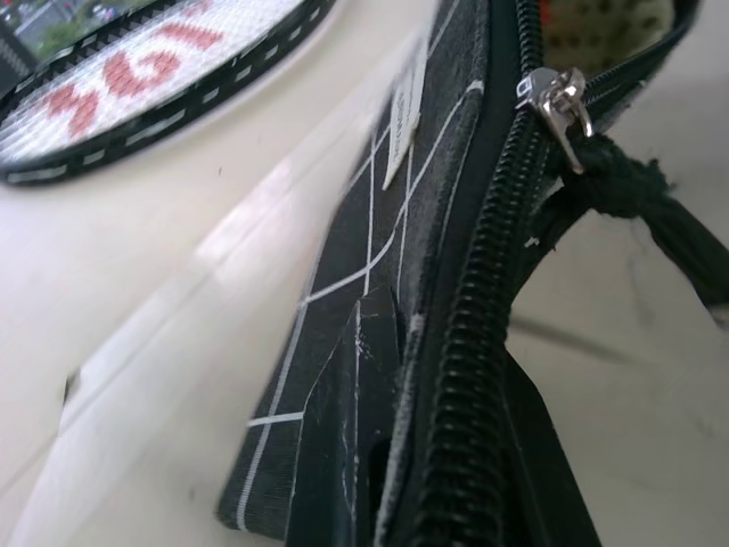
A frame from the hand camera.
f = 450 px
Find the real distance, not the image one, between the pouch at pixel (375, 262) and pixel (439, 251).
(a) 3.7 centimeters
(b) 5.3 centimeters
b
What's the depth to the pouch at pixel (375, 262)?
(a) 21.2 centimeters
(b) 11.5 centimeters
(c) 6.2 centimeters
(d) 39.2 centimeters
b
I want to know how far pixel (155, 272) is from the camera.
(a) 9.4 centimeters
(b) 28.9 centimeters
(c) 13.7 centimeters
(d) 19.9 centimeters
d
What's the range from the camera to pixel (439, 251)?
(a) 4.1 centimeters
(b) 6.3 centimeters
b
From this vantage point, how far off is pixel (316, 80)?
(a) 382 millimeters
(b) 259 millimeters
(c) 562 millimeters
b
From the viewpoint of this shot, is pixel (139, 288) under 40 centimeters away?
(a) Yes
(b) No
a
